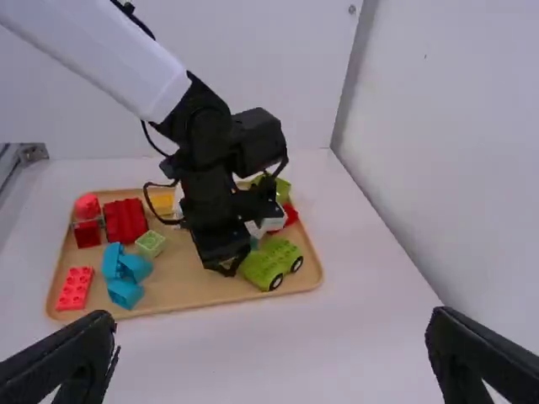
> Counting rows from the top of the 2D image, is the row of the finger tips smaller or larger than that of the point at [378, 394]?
The row number is smaller for the finger tips.
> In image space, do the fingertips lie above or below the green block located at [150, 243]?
In the photo, the fingertips are below the green block located at [150, 243].
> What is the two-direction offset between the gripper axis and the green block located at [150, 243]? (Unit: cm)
In the gripper's frame, pointing the fingers straight at the green block located at [150, 243] calls for a shift of 18.3 cm to the left and 19.5 cm down.
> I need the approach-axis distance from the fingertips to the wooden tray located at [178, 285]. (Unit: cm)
About 30.3 cm.
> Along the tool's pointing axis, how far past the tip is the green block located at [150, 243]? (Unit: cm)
I'd say 35.1 cm.
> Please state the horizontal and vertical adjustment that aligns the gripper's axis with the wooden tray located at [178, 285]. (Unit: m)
Move 0.133 m to the left and 0.235 m down.
